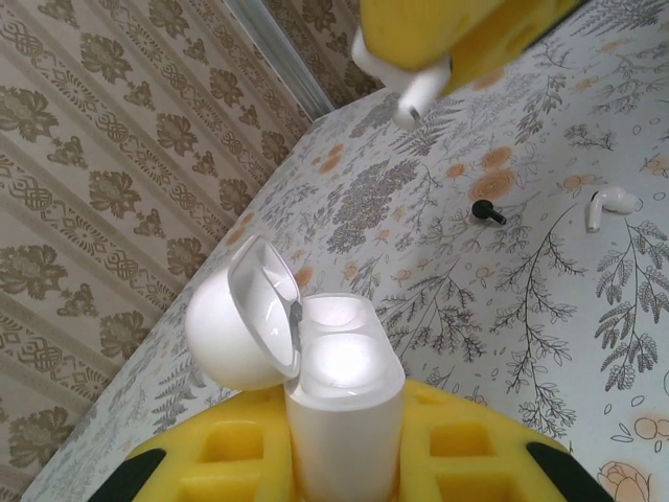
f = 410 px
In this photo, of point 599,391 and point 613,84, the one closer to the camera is point 599,391.
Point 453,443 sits 7.0 centimetres from the camera.
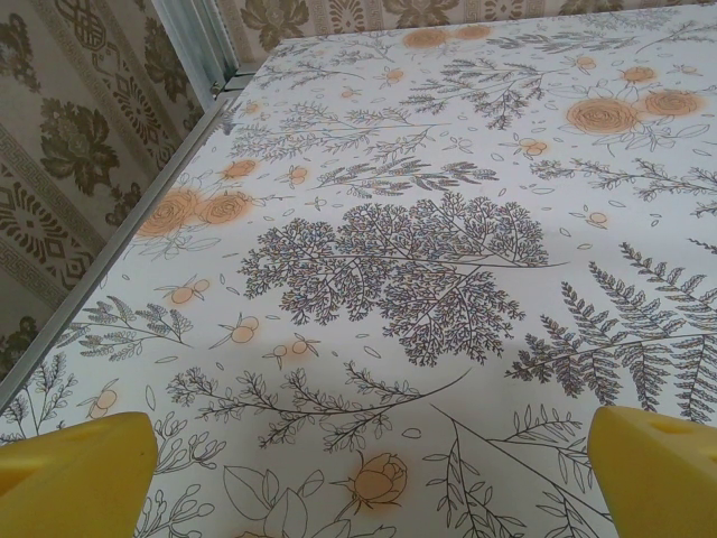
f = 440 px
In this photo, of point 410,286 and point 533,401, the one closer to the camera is point 533,401.
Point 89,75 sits 33.2 centimetres from the camera.
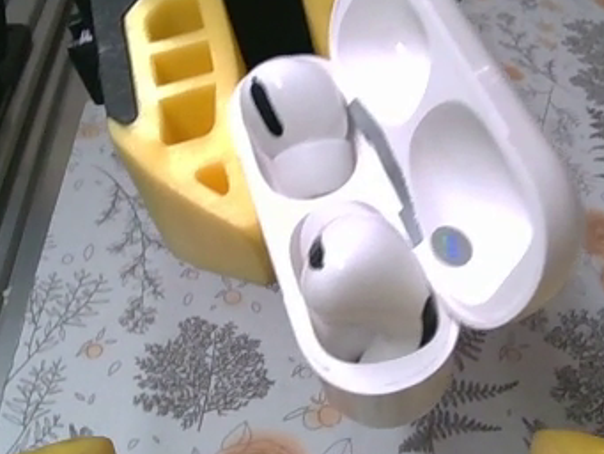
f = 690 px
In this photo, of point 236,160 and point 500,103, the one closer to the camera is point 500,103.
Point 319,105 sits 10.2 centimetres from the camera.
